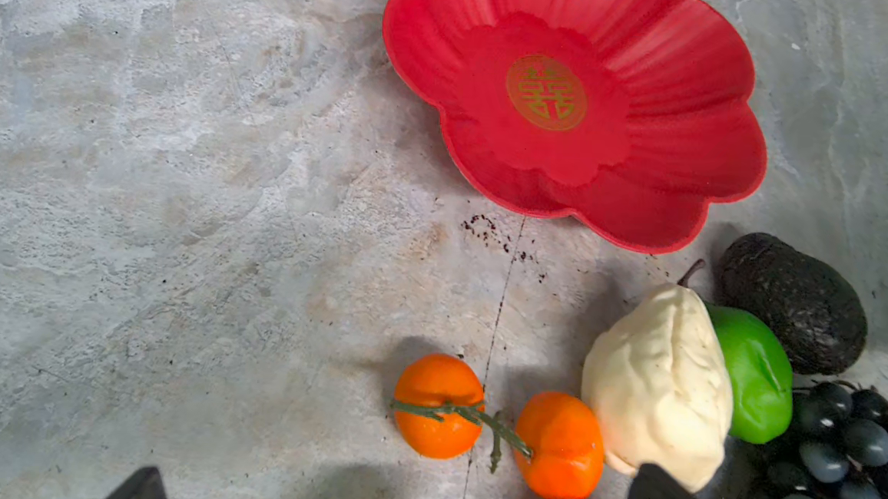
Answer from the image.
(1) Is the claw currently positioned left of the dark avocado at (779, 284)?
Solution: yes
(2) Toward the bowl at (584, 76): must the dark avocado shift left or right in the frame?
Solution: left
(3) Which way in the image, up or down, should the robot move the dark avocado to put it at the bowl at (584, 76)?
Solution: up
